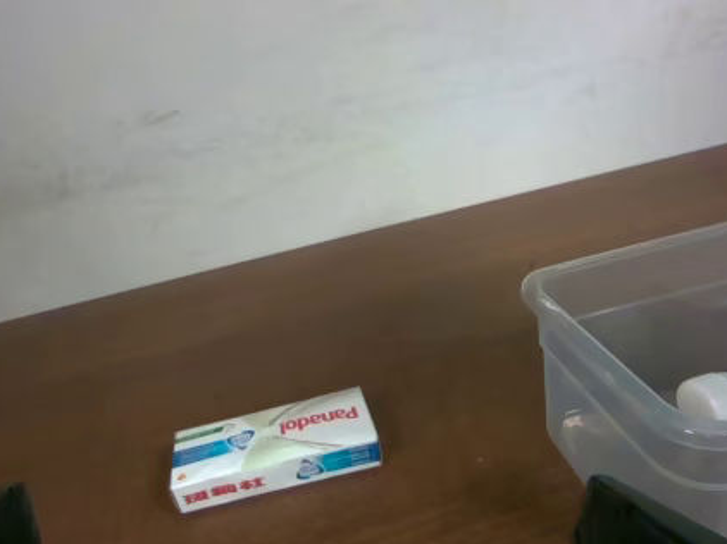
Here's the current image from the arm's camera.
### Would packing the white cap at (x=714, y=395) away shrink the tally of items right of the gripper in the camera's view?
Yes

### Does the white cap at (x=714, y=395) come after or before the image centre in a right-to-left scan?
Before

